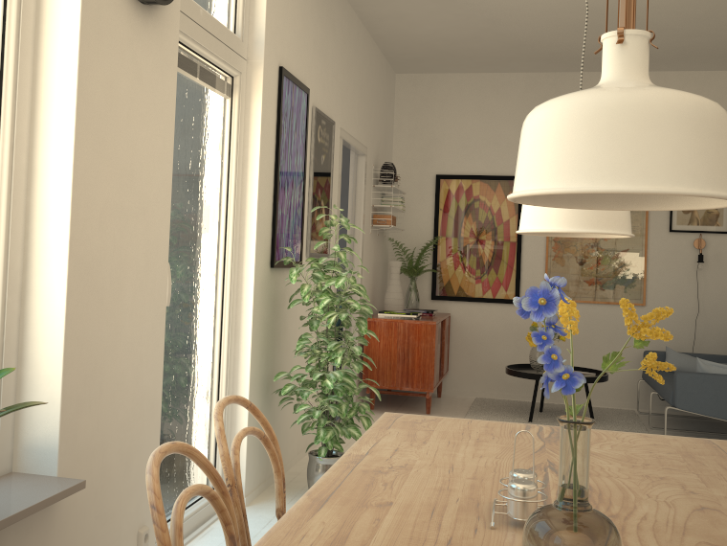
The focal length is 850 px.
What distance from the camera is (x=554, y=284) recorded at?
1.04m

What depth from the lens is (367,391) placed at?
655 cm

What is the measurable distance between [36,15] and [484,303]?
577cm

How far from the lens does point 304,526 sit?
1.26 meters

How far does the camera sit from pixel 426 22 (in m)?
6.09

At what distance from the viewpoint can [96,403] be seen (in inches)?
98.6

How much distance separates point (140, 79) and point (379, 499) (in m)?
1.76

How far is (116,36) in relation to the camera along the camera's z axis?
2503 mm

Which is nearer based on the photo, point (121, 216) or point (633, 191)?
point (633, 191)

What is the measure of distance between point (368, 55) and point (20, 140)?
447 centimetres

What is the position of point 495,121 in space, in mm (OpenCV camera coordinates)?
(1186, -1361, 7613)

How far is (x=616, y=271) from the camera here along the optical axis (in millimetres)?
7417

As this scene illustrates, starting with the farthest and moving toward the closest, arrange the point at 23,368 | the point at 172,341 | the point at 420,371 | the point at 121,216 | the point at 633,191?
the point at 420,371, the point at 172,341, the point at 121,216, the point at 23,368, the point at 633,191

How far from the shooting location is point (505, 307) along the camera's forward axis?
7606 mm

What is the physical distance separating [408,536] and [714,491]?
2.22 ft

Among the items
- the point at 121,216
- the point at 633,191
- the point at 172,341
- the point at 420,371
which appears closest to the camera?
the point at 633,191

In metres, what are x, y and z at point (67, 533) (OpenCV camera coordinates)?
(-0.83, 0.73, 2.38)

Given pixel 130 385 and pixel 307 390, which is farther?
pixel 307 390

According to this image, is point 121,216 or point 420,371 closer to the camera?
point 121,216

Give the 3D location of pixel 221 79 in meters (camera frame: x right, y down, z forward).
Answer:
(-0.63, -0.86, 3.72)

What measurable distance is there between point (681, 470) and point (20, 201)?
5.84 feet

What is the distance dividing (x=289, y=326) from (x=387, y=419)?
2.45 meters

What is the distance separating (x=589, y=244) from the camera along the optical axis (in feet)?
24.5
